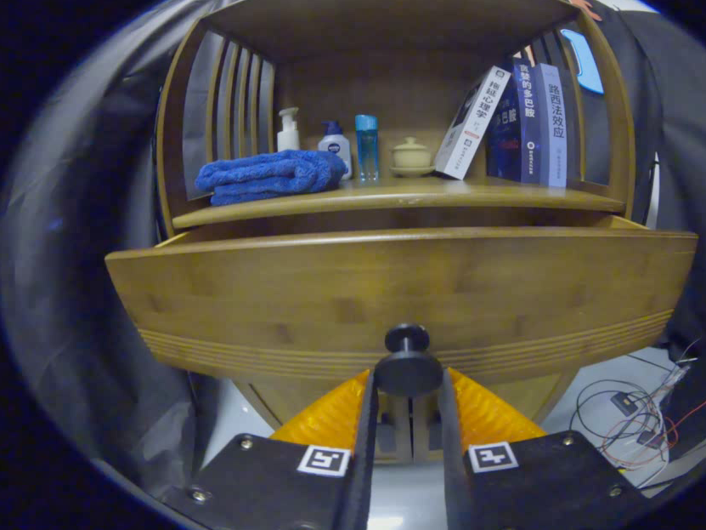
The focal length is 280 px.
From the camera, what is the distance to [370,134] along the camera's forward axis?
451 mm

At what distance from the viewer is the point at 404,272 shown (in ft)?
0.465

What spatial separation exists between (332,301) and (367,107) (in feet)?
1.761

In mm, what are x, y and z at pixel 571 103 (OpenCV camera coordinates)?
(299, -285, 243)

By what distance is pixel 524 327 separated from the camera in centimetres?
14.5

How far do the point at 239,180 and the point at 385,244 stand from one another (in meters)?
0.246

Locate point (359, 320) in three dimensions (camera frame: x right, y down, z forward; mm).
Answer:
(3, 36, 156)

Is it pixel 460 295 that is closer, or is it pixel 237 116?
pixel 460 295

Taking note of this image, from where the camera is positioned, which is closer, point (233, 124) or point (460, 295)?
point (460, 295)

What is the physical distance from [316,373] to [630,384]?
45.24 inches

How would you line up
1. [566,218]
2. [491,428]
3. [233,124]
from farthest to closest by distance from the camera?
[233,124] → [566,218] → [491,428]

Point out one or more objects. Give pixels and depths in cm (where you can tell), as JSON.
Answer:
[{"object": "round dark knob", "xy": [409, 361], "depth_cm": 12.7}, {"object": "countertop", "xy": [403, 196], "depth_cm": 23.6}, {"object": "small lidded jar", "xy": [411, 156], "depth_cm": 43.7}, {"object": "folded blue towel", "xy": [269, 174], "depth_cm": 29.4}, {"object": "clear blue bottle", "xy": [365, 146]}, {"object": "white pump bottle", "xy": [289, 131], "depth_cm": 47.7}]

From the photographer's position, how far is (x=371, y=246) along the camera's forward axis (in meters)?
0.140

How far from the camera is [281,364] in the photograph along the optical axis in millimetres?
178

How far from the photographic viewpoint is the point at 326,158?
1.030ft

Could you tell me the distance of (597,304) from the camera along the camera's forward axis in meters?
0.132

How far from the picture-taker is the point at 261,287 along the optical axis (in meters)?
0.160

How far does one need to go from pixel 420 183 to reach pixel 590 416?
36.79 inches
